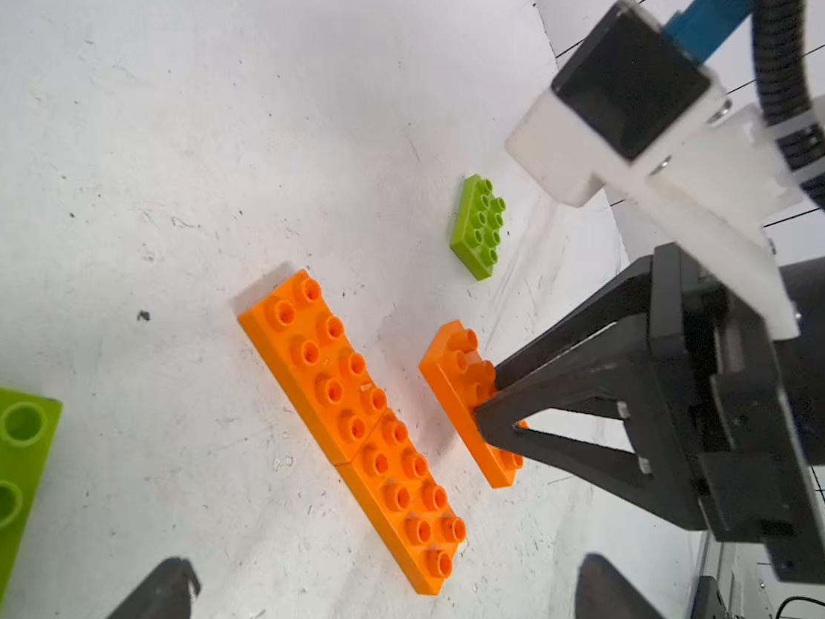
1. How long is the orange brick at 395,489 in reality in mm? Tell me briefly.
The longest visible dimension of the orange brick at 395,489 is 62 mm.
